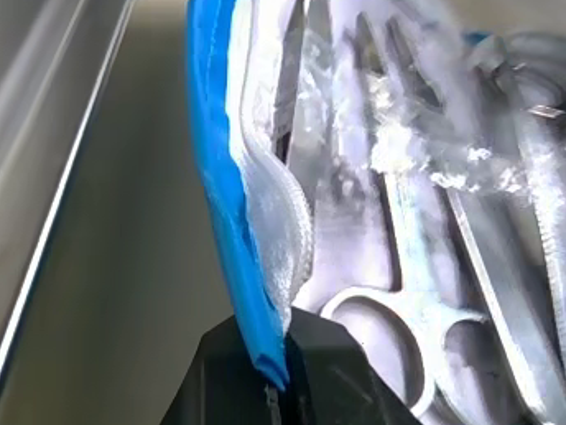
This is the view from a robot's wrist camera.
The image puts the spot at (366, 56) at a depth of 171 mm.
The range from the camera to the spot at (456, 345) is 129 mm.
Between the spot at (543, 46) and the spot at (547, 173), the one that lies farther from the camera is the spot at (543, 46).
The camera sees the spot at (382, 50) at a depth of 177 mm.
The distance from the camera to the spot at (22, 37) comes out to 179 mm.
In camera coordinates, the spot at (326, 394) has a depth of 70 mm.
